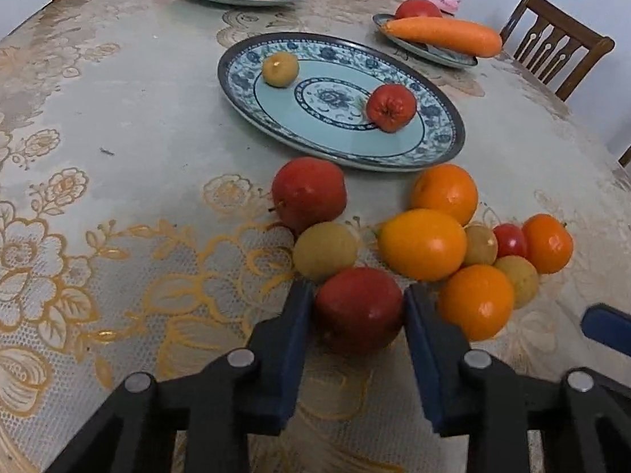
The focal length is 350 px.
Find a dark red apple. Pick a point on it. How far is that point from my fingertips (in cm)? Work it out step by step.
Where the fingertips would meet: at (353, 294), depth ≈ 13.1 cm
Dark red apple: at (359, 308), depth ≈ 10.5 cm
Ahead = object depth - fingertip depth = 10.5 - 13.1 = -2.6 cm
Right of the fingertips ≈ 0.2 cm
Down from the fingertips ≈ -0.2 cm
Total distance = sqrt(ahead^2 + right^2 + down^2) = sqrt((-2.6)^2 + 0.2^2 + (-0.2)^2) = 2.6 cm
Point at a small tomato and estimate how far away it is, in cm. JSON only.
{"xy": [510, 240], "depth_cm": 16.7}
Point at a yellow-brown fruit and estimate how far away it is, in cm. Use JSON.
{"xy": [325, 251], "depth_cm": 13.0}
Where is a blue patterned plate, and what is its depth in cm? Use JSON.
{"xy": [426, 150], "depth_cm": 21.9}
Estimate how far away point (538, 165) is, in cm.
29.1
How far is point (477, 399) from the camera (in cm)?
6.6
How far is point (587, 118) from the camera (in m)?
1.09
